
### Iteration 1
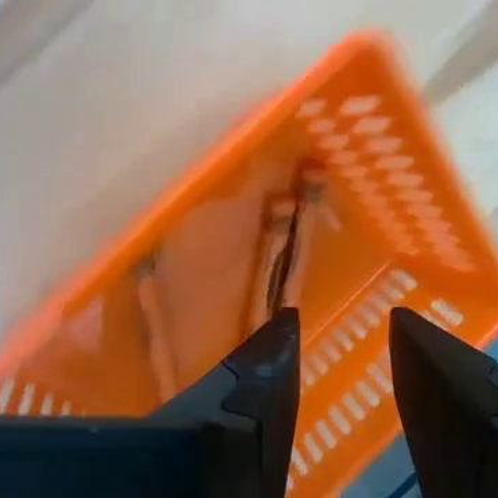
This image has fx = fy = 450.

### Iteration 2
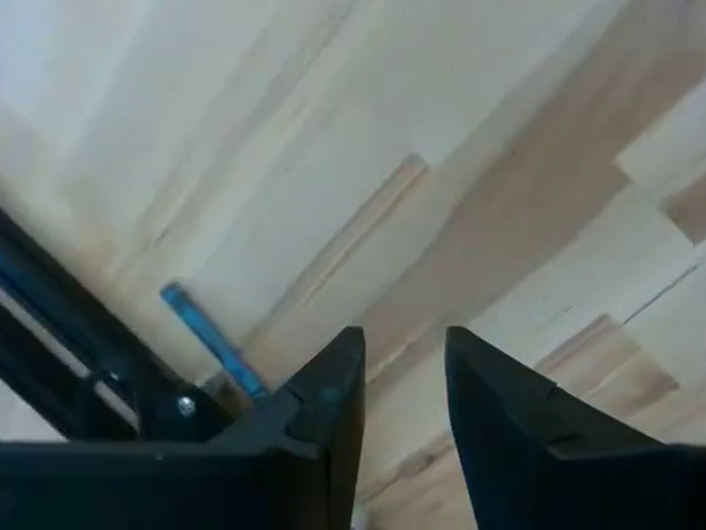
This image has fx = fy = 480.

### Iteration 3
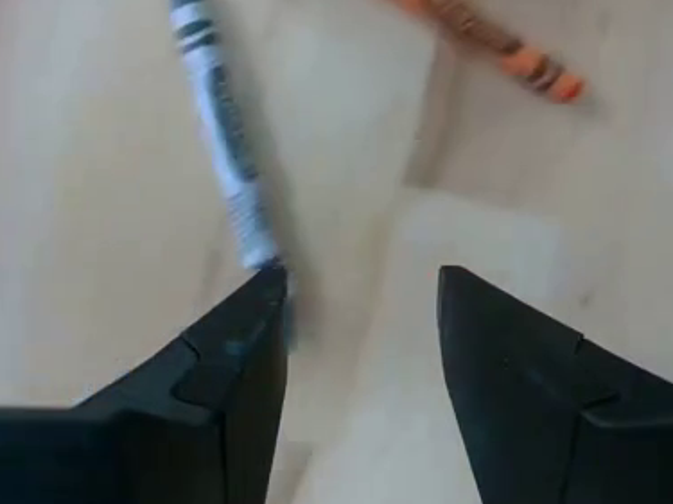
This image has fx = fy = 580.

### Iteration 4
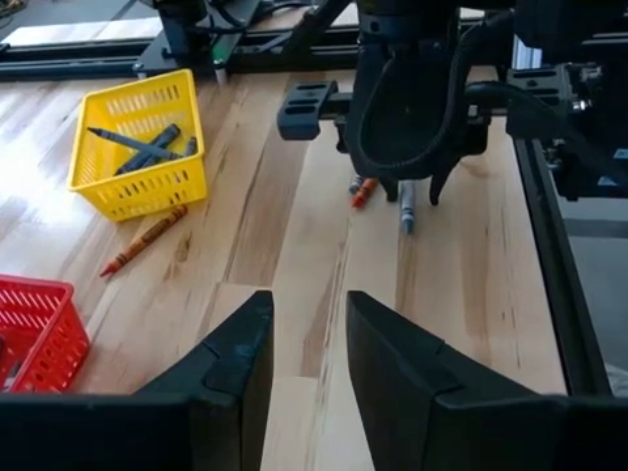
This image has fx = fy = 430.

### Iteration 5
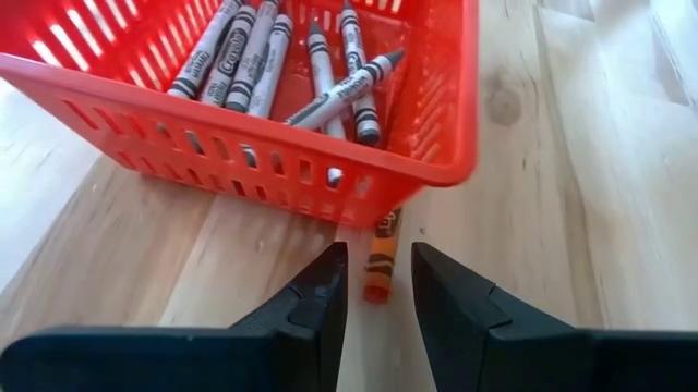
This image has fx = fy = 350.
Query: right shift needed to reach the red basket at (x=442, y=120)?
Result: yes
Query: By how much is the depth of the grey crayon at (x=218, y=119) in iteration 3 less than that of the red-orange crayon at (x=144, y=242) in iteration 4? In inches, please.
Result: 8.5 inches
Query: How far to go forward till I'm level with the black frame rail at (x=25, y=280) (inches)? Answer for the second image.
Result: 5.2 inches
